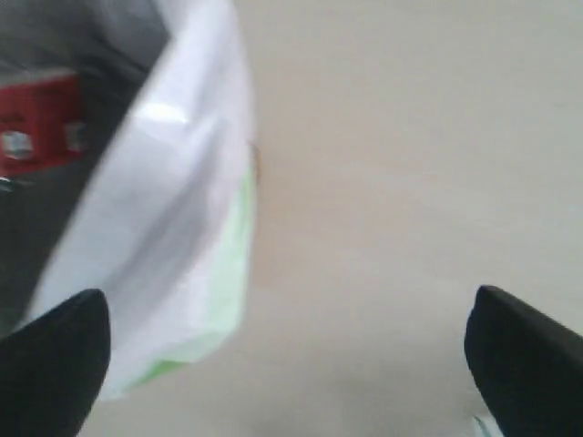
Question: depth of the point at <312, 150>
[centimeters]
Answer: 40.7 cm.

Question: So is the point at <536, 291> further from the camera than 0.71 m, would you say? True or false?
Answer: False.

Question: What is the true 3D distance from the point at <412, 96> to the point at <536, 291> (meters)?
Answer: 0.190 m.

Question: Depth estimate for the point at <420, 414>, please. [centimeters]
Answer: 35.7 cm.

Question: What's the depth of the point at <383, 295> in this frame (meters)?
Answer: 0.375 m.

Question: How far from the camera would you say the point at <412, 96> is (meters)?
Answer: 0.401 m.

